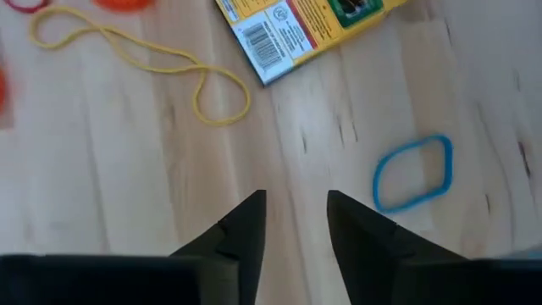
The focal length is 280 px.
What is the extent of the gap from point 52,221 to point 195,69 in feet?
0.44

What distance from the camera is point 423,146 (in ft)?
0.64

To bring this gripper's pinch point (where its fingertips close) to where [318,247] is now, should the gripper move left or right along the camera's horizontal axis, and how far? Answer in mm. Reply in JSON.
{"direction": "right", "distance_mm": 21}

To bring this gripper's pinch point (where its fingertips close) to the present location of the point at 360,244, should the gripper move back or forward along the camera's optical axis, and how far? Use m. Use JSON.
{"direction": "back", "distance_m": 0.035}

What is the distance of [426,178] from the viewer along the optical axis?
194 mm

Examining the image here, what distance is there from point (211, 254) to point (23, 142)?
187mm

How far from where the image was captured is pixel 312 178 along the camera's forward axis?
0.19 m

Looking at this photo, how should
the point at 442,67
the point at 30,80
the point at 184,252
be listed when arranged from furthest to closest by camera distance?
the point at 442,67 > the point at 30,80 > the point at 184,252

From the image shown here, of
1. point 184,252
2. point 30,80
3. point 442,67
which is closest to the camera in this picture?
point 184,252

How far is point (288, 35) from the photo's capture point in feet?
0.59

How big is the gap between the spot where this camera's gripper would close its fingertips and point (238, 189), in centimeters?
8.1

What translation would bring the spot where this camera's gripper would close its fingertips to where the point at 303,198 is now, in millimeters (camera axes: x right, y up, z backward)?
(11, -12, -78)

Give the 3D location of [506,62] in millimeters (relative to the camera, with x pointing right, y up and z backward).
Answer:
(175, 68, -203)

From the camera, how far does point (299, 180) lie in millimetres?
187

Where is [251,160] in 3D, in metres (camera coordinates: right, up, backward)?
(-0.013, -0.005, -0.185)

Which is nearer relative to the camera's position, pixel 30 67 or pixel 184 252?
pixel 184 252

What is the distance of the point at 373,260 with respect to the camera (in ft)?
0.22

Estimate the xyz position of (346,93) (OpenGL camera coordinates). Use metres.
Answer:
(0.053, 0.042, -0.192)

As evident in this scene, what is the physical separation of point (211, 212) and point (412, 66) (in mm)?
174

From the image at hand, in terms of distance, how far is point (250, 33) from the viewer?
0.581 feet

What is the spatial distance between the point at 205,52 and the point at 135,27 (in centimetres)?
4.9

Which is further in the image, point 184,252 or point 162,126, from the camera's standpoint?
point 162,126

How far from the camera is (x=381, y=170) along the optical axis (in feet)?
0.62

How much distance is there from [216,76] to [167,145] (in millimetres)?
56

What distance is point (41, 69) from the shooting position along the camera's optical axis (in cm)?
17.6

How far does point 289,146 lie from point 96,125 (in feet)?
0.42
